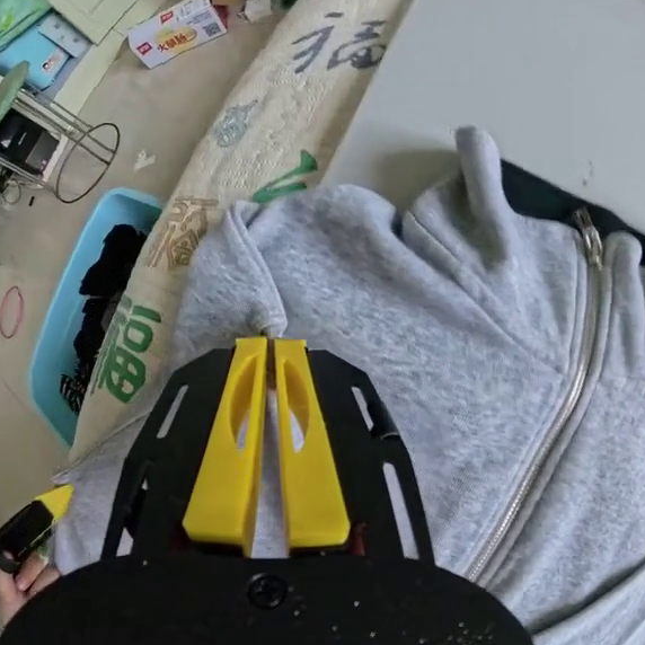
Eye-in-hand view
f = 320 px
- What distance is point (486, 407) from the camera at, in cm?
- About 18.2 cm from the camera.
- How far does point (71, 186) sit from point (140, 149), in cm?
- Estimated: 44.9 cm.
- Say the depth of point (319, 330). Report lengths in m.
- 0.201 m, roughly.
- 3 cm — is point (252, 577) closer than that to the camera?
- no
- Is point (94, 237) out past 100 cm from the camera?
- no
